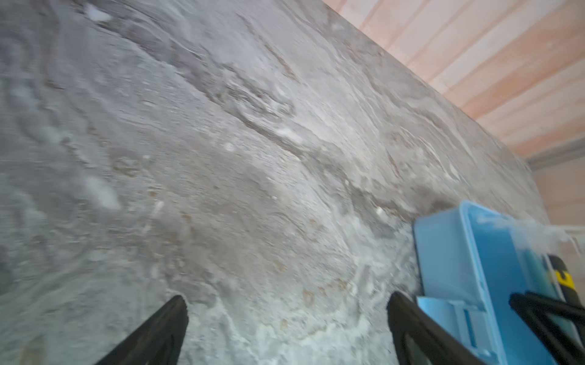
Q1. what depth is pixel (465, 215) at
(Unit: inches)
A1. 9.7 inches from the camera.

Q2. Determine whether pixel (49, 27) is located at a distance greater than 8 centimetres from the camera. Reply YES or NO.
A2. YES

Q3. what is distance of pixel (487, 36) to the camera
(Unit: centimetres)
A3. Somewhere near 43.9 centimetres.

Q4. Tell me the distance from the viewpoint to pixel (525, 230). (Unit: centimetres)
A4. It's 26.4 centimetres away.

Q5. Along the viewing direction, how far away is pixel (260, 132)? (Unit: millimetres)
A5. It's roughly 248 millimetres from the lens.

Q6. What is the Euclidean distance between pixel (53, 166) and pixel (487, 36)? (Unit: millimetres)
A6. About 730 millimetres.

